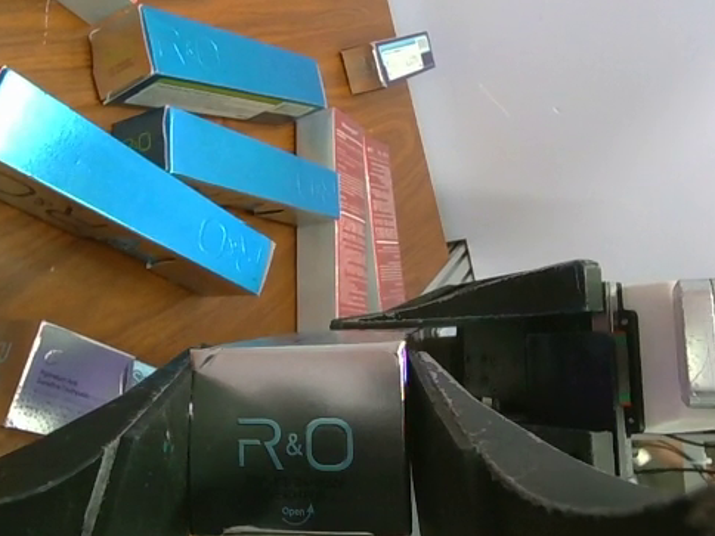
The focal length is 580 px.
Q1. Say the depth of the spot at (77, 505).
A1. 6.2 cm.

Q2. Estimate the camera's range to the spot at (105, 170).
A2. 27.5 cm.

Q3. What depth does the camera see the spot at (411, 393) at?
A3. 11.9 cm.

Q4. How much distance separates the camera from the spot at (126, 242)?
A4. 31.2 cm.

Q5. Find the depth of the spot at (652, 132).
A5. 70.8 cm.

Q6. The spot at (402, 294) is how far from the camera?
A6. 58.5 cm.

